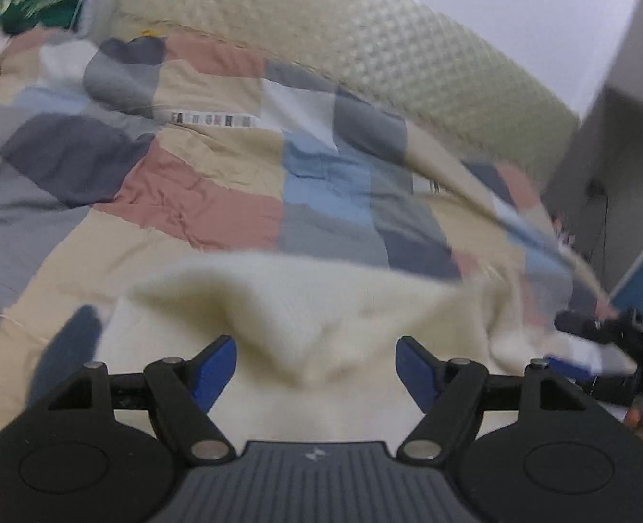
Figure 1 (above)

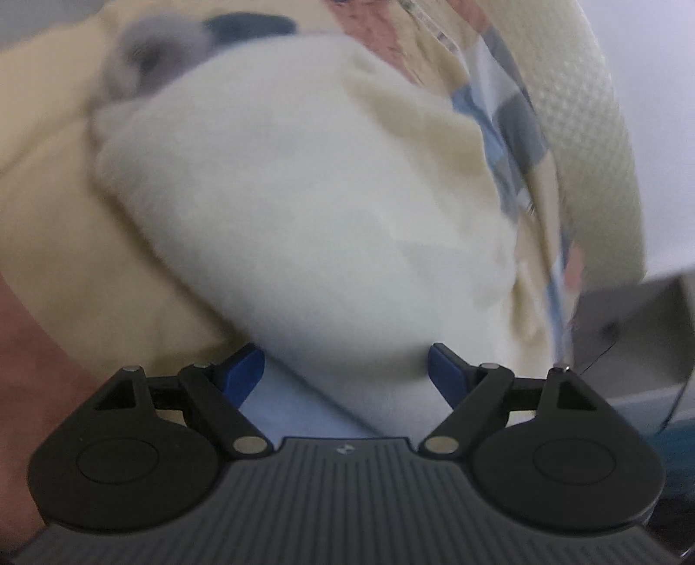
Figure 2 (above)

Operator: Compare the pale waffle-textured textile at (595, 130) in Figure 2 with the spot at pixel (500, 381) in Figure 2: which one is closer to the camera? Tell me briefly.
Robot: The spot at pixel (500, 381) in Figure 2 sits closer.
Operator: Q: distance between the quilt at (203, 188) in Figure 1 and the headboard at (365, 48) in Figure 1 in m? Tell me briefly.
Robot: Estimated: 0.785 metres.
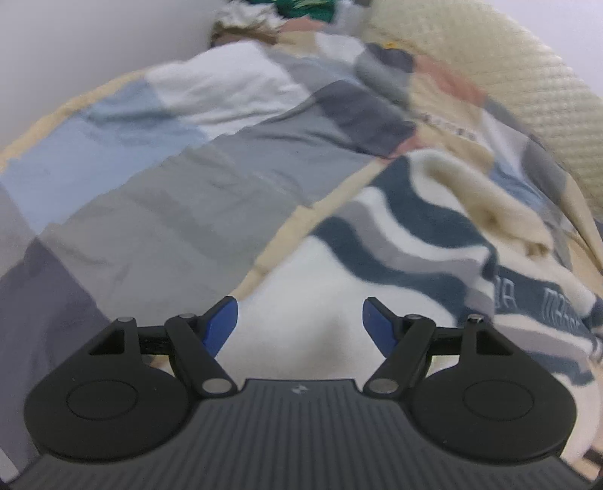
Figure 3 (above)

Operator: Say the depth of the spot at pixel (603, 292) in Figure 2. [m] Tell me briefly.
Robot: Maybe 1.270 metres.
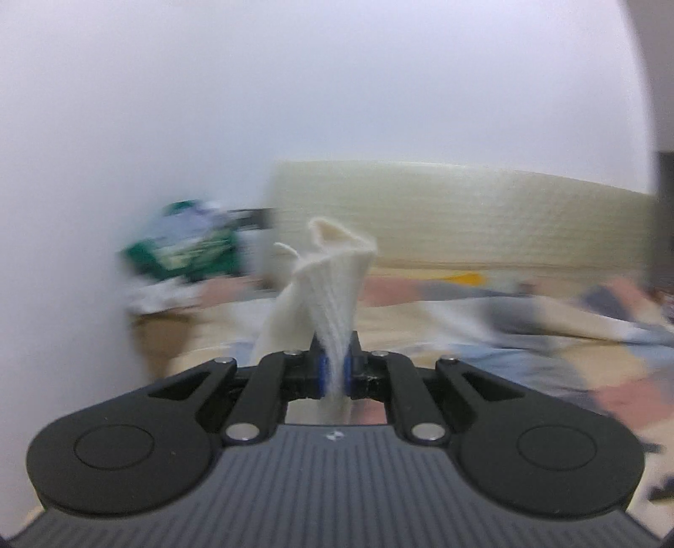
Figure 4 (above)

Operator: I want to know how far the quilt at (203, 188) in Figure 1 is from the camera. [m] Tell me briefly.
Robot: Approximately 0.496 metres.
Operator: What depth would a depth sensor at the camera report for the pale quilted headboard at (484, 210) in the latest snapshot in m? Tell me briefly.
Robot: Maybe 1.070 metres.
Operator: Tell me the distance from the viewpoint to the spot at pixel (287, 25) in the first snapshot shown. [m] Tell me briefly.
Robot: It's about 0.893 metres away.
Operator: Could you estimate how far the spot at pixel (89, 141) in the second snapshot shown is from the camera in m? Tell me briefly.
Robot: That's 0.110 metres.
